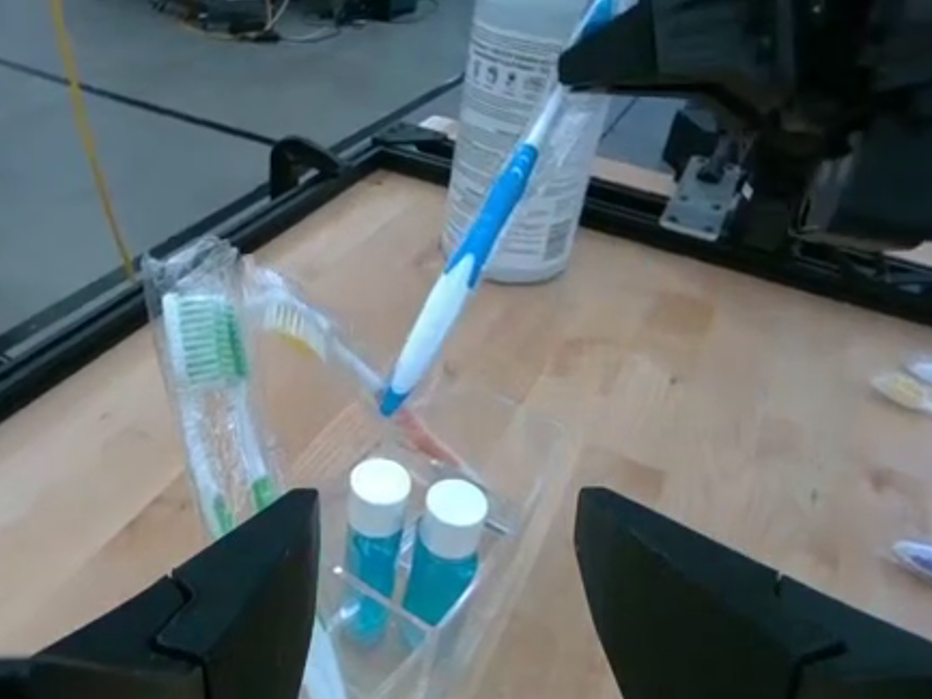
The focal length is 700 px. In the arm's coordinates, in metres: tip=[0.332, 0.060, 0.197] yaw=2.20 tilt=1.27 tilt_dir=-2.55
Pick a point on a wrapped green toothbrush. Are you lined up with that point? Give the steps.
Wrapped green toothbrush: pixel (214, 383)
Going straight down, the gripper lands: below the picture
Error right in the picture ≈ -0.055 m
Error up in the picture ≈ 0.091 m
Picture right, in the arm's axes = (cos(yaw), sin(yaw)) = (cos(2.20), sin(2.20)) = (-0.589, 0.808)
Picture up, in the arm's axes = (-sin(yaw), cos(yaw)) = (-0.808, -0.589)
Move = error right * picture right + error up * picture up = -0.055 * (-0.589, 0.808) + 0.091 * (-0.808, -0.589) = (-0.041, -0.098) m
Target = tip + move = (0.332, 0.060) + (-0.041, -0.098) = (0.291, -0.038) m
Length of the move = sqrt((-0.041)^2 + (-0.098)^2) = 0.106 m
Lined up (within 0.02 m)? 0.106 >= 0.02, so no
